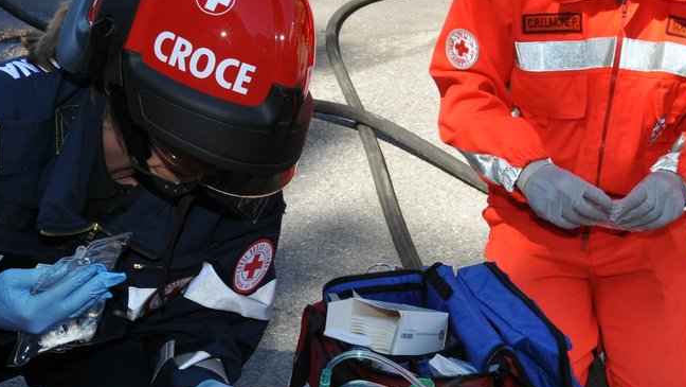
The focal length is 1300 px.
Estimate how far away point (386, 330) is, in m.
3.086
